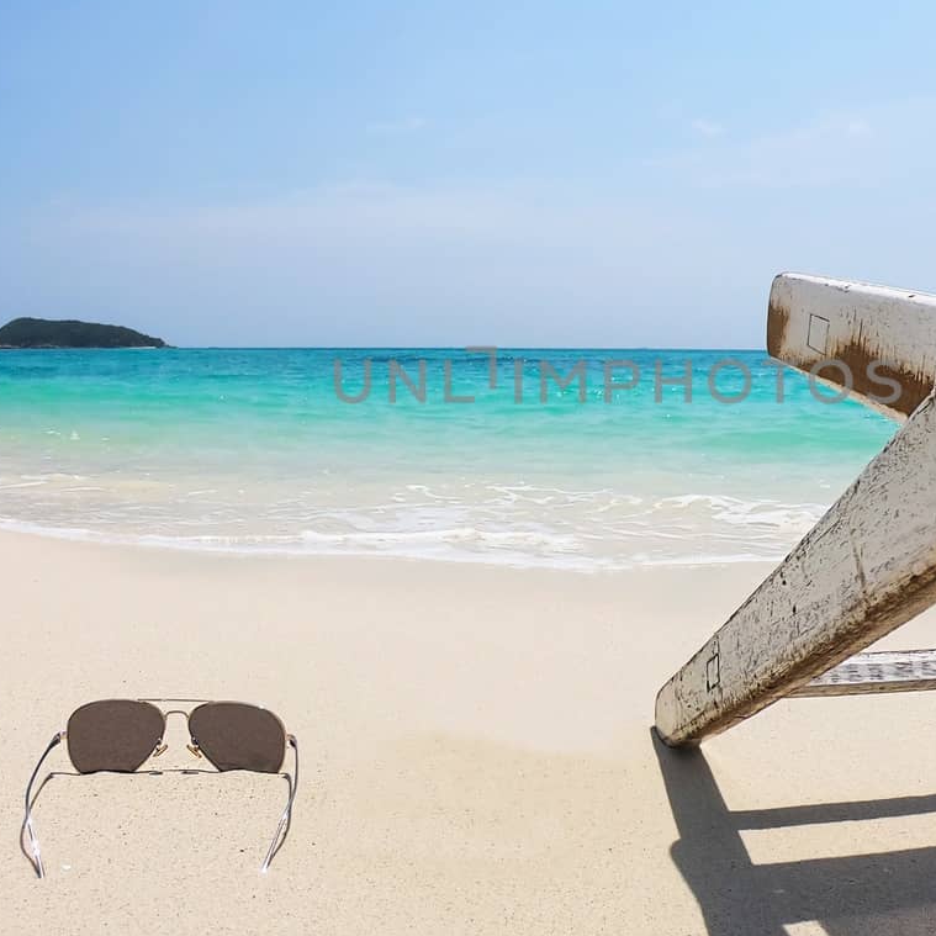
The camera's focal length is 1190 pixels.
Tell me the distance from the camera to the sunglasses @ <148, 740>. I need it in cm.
67.2 centimetres
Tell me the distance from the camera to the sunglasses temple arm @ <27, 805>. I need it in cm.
62.2 centimetres
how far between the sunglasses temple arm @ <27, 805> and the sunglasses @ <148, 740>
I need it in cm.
6.8 centimetres
